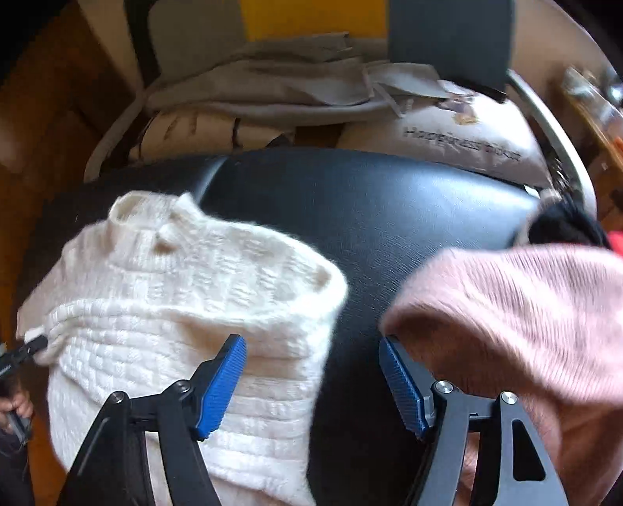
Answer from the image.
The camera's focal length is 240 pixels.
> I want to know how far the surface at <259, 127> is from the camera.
47.1 cm
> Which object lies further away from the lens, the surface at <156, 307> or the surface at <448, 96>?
the surface at <448, 96>
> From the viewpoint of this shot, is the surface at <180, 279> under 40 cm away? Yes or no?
yes
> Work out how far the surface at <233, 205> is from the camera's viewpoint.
25.0 cm
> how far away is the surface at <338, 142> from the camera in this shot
45.8 cm
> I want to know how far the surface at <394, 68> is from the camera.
40.6 cm
